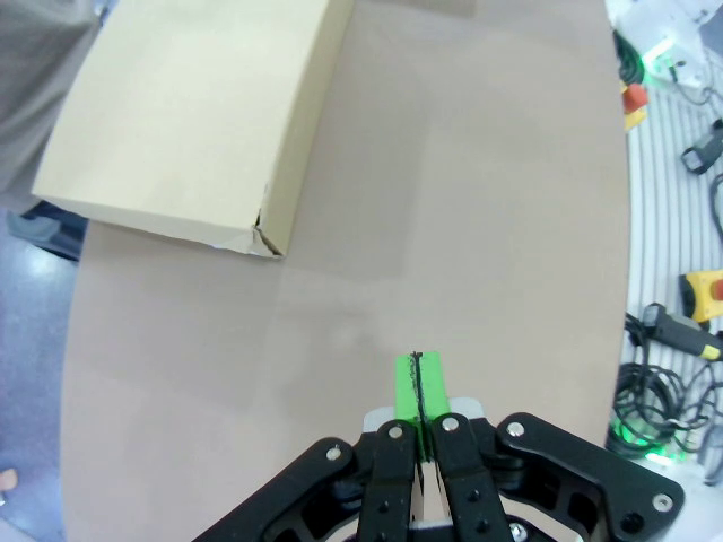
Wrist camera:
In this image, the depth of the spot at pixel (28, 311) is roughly 119.2 centimeters.
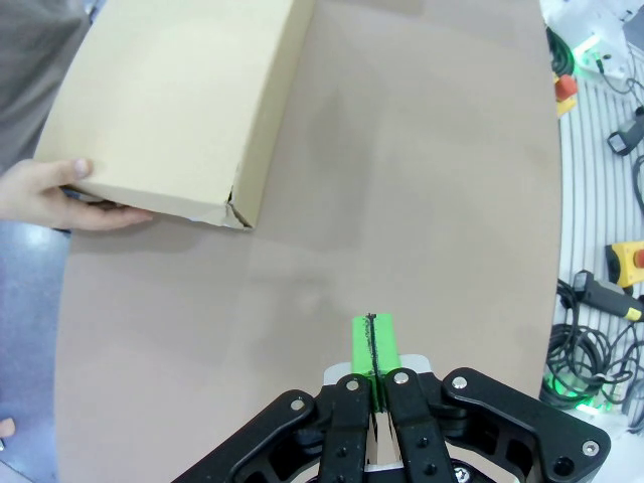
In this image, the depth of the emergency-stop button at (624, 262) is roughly 47.2 centimeters.
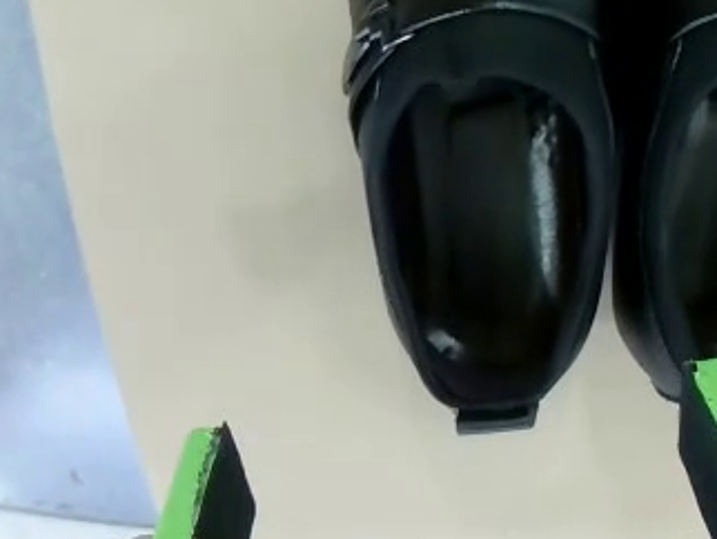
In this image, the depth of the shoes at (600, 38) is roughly 19.0 centimeters.
